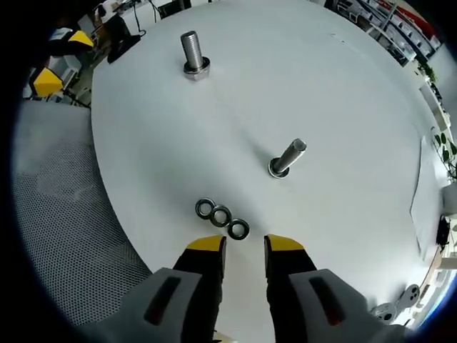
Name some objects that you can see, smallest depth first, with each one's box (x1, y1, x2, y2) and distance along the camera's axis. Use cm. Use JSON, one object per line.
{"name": "silver metal bolt", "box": [268, 139, 307, 179], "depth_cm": 12.5}
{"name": "metal ring", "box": [209, 205, 232, 228], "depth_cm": 13.2}
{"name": "metal ring", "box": [268, 158, 290, 179], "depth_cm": 13.4}
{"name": "silver metal bolt", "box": [181, 31, 210, 81], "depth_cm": 15.1}
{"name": "metal ring", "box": [184, 56, 211, 74], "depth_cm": 15.3}

